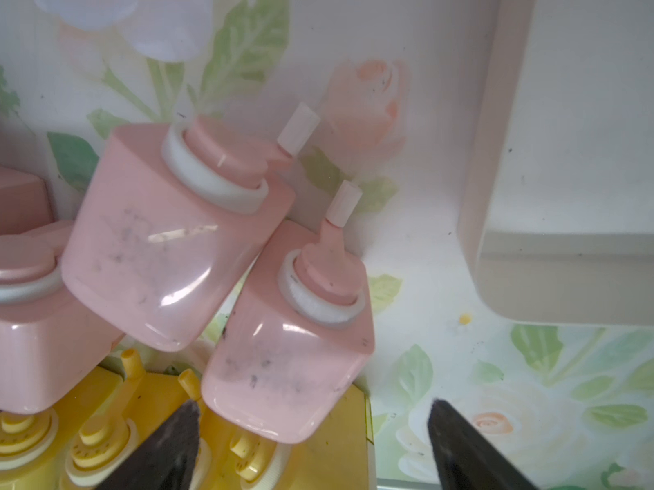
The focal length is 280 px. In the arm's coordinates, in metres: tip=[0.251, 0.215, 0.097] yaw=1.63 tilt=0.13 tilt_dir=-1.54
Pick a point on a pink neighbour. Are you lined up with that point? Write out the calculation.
Pink neighbour: pixel (167, 237)
Spot straight below the gripper: (318, 394)
Gap right in the image ≈ -0.047 m
Gap up in the image ≈ 0.055 m
Image right, in the arm's axes = (cos(yaw), sin(yaw)) = (cos(1.63), sin(1.63)) = (-0.059, 0.998)
Image up, in the arm's axes = (-sin(yaw), cos(yaw)) = (-0.998, -0.059)
Move = gap right × image right + gap up × image up = -0.047 × (-0.059, 0.998) + 0.055 × (-0.998, -0.059) = (-0.052, -0.050) m
New position = tip + move = (0.251, 0.215) + (-0.052, -0.050) = (0.199, 0.165) m
Length of the move = √((-0.052)² + (-0.050)²) = 0.072 m
Lined up (within 0.02 m)? 0.072 ≥ 0.02, so no
